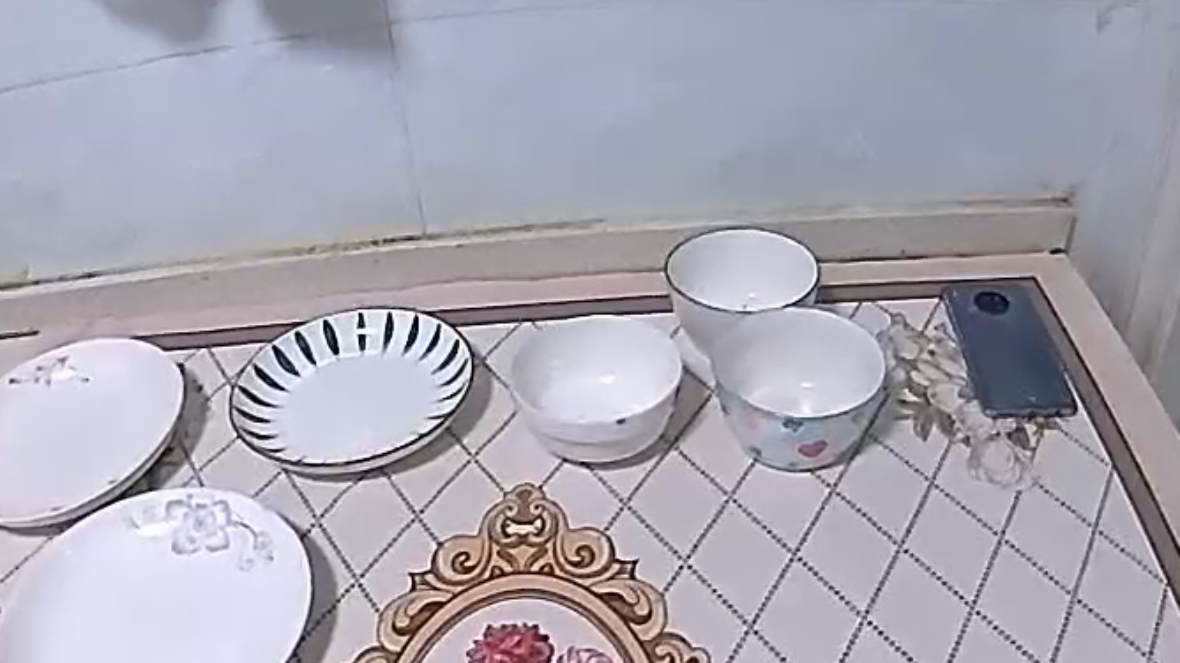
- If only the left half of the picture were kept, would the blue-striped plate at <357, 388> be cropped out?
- no
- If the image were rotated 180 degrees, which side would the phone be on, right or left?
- left
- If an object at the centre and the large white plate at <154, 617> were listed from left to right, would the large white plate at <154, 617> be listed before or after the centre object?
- before
